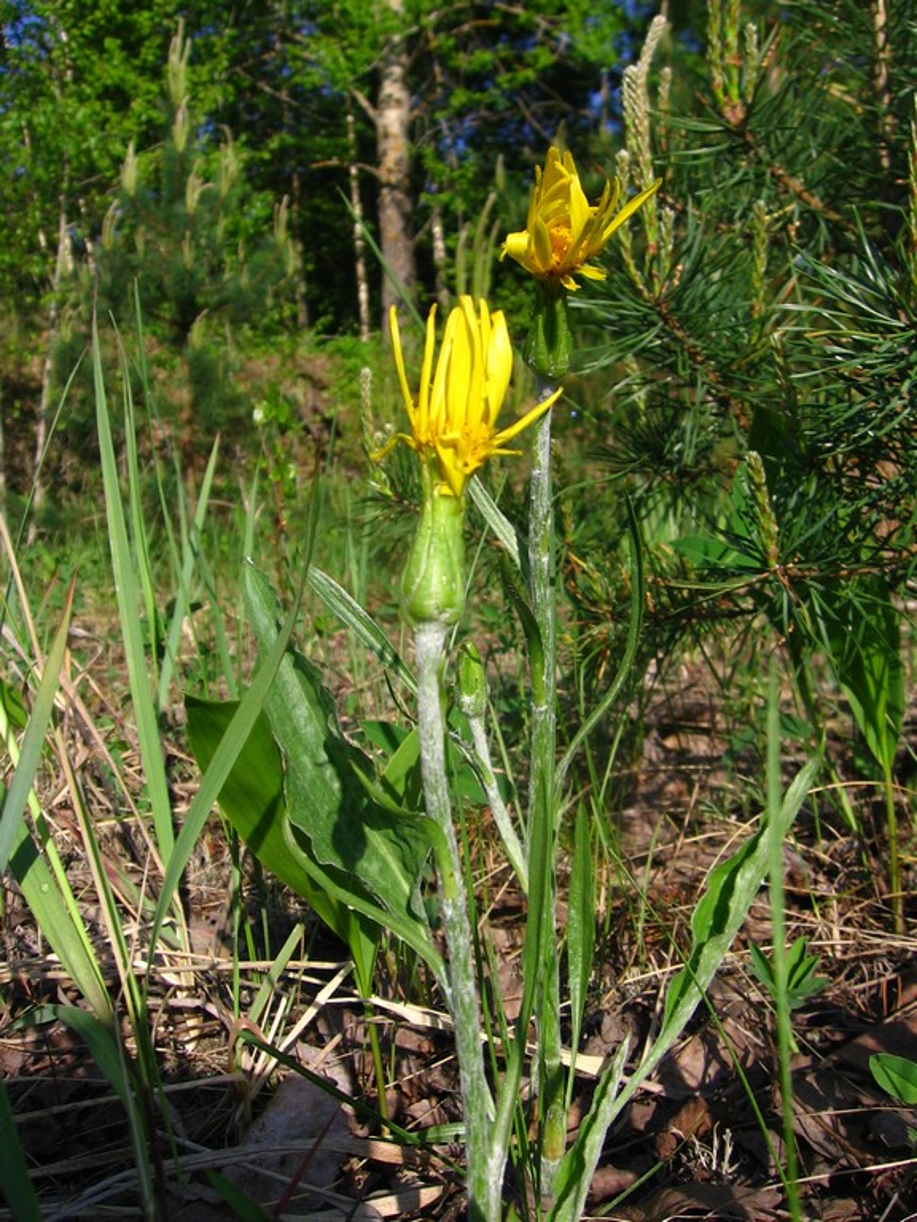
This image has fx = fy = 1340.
- The flower stalk at column 548, row 355 vs the lanceolate green leaf at column 338, row 794: is the first one farther from the camera? Write 1 for yes and 0 for no.
- 0
- How far is the green stem at column 548, row 804 located from the lanceolate green leaf at column 338, row 794? Use a full sentence.
- The actual distance between the green stem at column 548, row 804 and the lanceolate green leaf at column 338, row 794 is close to 6.1 cm.
- Estimate depth: the point at column 667, row 447. Use a full sentence.
- In this image, the depth of the point at column 667, row 447 is roughly 39.8 cm.
- Please tell me the depth of the point at column 671, row 285 as seen from the camera. Use a full sentence.
- From where the picture was taken, the point at column 671, row 285 is about 37.3 cm away.
- does the yellow ray floret at column 460, row 393 sit closer to the lens than the long grass blade at column 131, row 616 does
Write 1 for yes and 0 for no.
- 1
